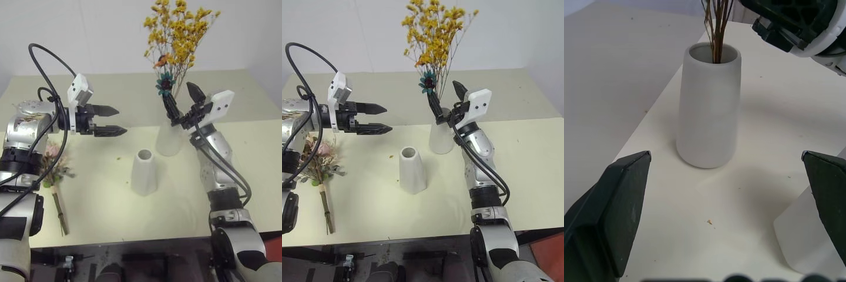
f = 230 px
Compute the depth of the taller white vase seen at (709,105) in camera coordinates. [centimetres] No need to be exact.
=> Maybe 24 cm.
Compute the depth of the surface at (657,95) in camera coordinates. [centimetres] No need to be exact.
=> Close to 43 cm.
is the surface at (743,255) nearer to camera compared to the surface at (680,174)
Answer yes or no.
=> Yes.
